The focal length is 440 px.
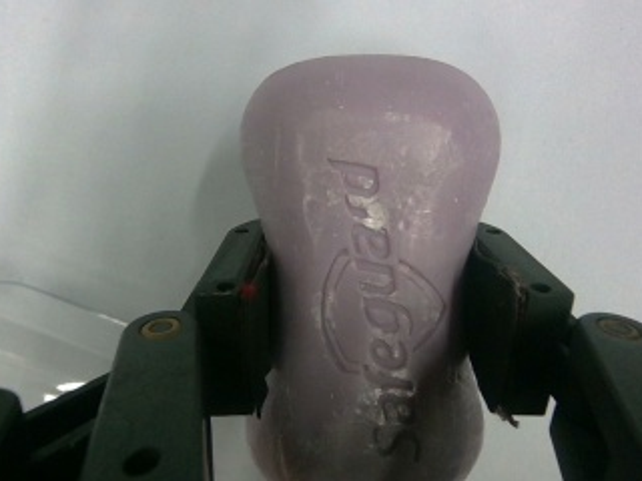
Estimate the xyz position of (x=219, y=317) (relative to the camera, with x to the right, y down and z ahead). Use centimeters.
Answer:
(-1.6, 1.2, 6.9)

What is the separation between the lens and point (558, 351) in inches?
2.73

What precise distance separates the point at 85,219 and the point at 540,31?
0.463 ft

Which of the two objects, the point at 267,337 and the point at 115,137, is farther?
the point at 115,137

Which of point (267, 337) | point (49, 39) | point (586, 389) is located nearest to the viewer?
point (586, 389)

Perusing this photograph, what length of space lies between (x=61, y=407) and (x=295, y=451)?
0.037m

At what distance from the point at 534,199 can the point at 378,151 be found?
0.075 meters

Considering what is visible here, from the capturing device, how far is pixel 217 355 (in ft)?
0.231

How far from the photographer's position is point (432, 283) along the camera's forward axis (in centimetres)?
7.2

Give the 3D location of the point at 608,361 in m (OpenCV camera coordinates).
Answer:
(0.040, 0.017, 0.059)

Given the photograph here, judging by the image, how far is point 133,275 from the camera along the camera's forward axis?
13.1 centimetres

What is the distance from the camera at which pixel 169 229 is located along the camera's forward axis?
129 mm

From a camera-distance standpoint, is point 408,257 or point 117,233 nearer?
point 408,257

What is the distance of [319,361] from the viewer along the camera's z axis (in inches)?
2.85

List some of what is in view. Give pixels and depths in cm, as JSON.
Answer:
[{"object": "soap bar", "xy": [370, 271], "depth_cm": 7.1}]

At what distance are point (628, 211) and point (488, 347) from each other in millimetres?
80

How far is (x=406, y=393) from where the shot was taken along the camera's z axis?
7.2cm

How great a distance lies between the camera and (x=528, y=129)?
122mm
